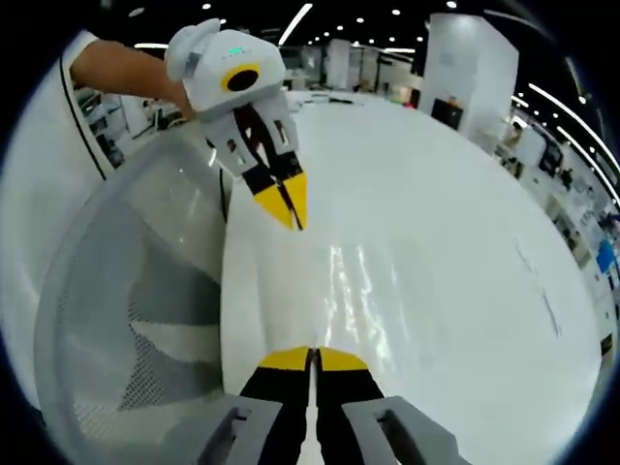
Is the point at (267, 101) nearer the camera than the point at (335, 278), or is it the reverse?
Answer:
the point at (267, 101)
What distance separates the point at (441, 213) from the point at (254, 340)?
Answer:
about 36.0 centimetres
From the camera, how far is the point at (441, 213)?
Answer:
about 31.9 centimetres
